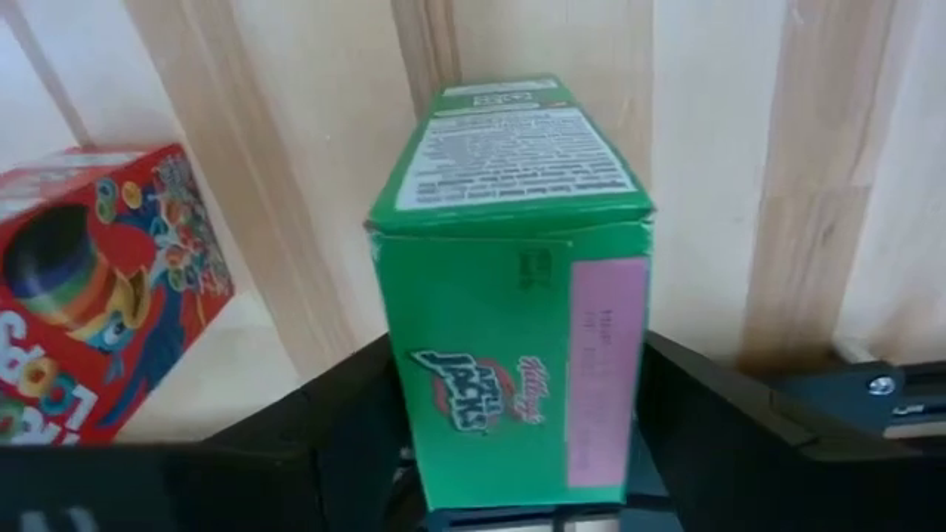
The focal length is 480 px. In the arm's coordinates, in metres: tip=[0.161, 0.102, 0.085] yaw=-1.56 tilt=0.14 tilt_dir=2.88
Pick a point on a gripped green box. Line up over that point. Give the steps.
Gripped green box: pixel (518, 296)
Going straight down, the gripper lands at: (525, 350)
Gap right in the image ≈ -0.003 m
Gap up in the image ≈ 0.027 m
Image right, in the arm's axes = (cos(yaw), sin(yaw)) = (cos(-1.56), sin(-1.56)) = (0.011, -1.000)
Image up, in the arm's axes = (-sin(yaw), cos(yaw)) = (1.000, 0.011)
Move = gap right * image right + gap up * image up = -0.003 * (0.011, -1.000) + 0.027 * (1.000, 0.011) = (0.027, 0.003) m
New position = tip + move = (0.161, 0.102) + (0.027, 0.003) = (0.188, 0.105) m
Distance to move = sqrt(0.027^2 + 0.003^2) = 0.027 m
Lined up before the move (within 0.02 m)? 0.027 >= 0.02, so no
